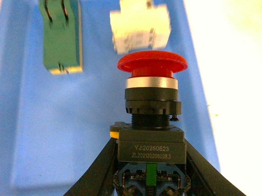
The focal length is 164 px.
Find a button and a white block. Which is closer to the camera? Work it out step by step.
Button: pixel (152, 81), depth ~ 7.8 cm
White block: pixel (141, 29), depth ~ 20.0 cm
Depths: 7.8 < 20.0
Closer: button
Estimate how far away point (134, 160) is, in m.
0.073
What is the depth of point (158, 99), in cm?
7.7
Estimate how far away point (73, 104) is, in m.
0.219
